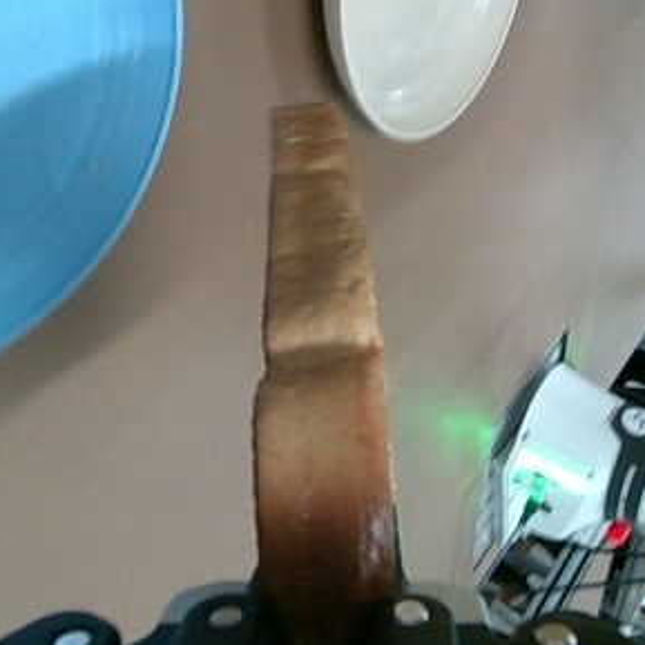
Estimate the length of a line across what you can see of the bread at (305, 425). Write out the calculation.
Physical span ~ 1.8 cm
Edges: (256, 428), (388, 421)
Span in pixels = sqrt((388 - 256)**2 + (428 - 421)**2) = 132 px
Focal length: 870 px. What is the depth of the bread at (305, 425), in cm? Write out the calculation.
Distance = focal length * physical span / span in pixels = 870 * 1.8 / 132 = 11.9 cm
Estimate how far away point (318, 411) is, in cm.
12.0
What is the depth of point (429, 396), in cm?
71.5
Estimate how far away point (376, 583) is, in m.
0.122
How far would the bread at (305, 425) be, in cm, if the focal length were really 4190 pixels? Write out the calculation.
Distance = focal length * physical span / span in pixels = 4190 * 1.8 / 132 = 57.1 cm
